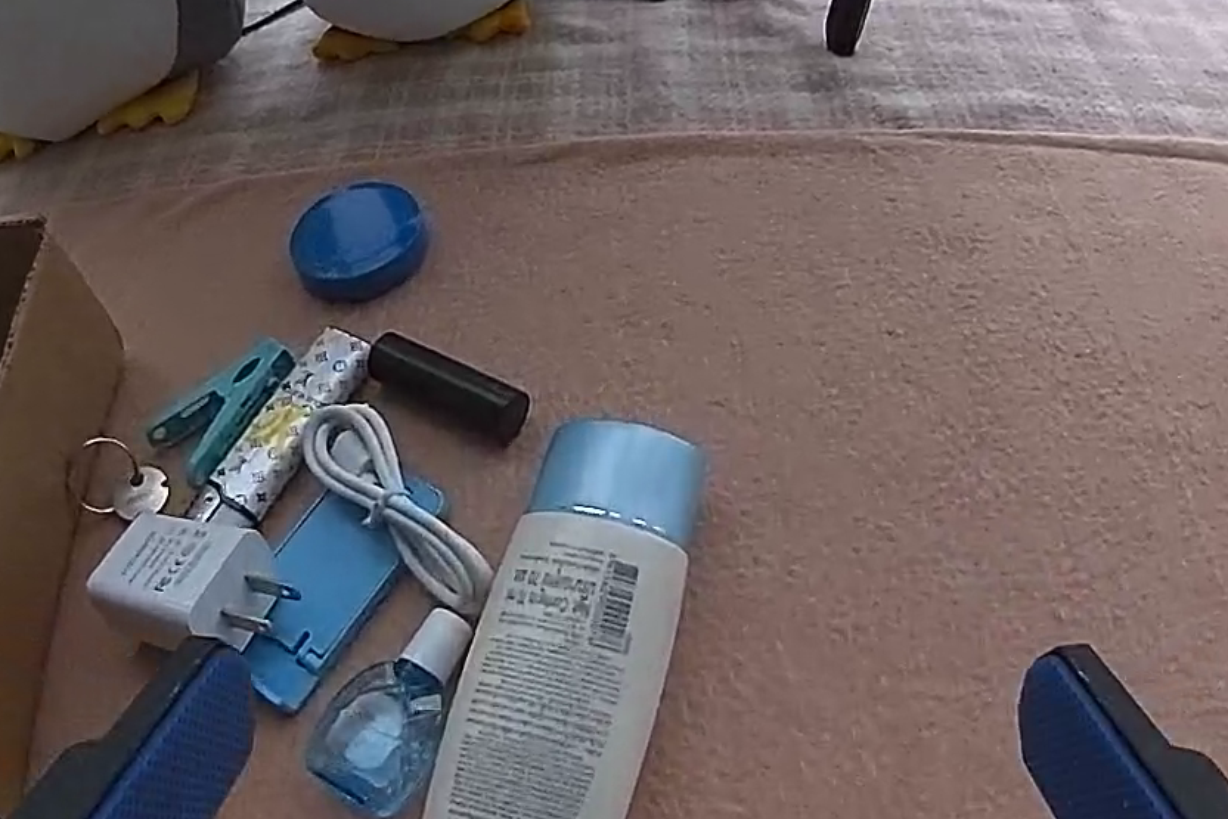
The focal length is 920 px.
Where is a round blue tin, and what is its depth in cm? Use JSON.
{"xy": [360, 241], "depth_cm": 30.0}
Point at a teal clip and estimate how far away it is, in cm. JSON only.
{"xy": [217, 399], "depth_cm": 27.2}
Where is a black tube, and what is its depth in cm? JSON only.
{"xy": [453, 384], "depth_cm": 26.1}
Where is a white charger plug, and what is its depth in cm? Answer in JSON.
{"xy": [173, 576], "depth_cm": 21.1}
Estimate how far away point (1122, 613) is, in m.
0.216
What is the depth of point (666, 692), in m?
0.218
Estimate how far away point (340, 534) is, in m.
0.244
